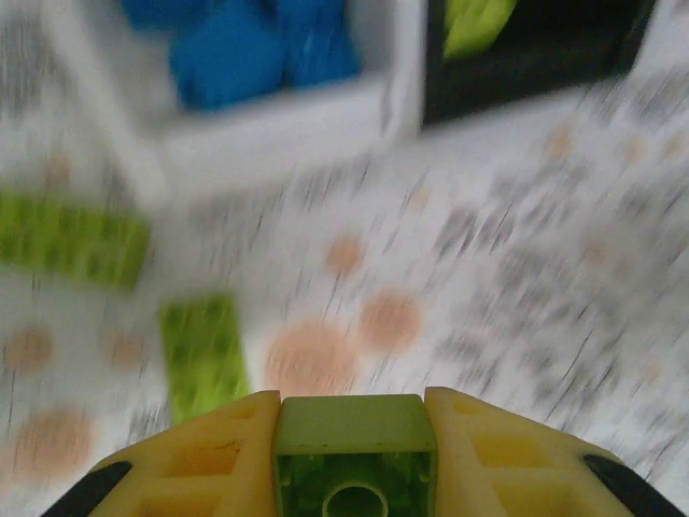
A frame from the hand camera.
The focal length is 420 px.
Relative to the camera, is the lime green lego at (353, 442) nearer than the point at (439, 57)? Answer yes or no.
yes
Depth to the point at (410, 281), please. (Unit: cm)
Approximately 20.3 centimeters.
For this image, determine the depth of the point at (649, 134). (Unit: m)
About 0.244 meters.
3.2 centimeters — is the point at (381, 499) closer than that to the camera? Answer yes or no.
no
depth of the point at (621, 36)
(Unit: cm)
The point at (621, 36) sits about 19.6 centimeters away.
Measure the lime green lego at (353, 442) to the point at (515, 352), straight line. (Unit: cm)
I'd say 15.4 centimeters.
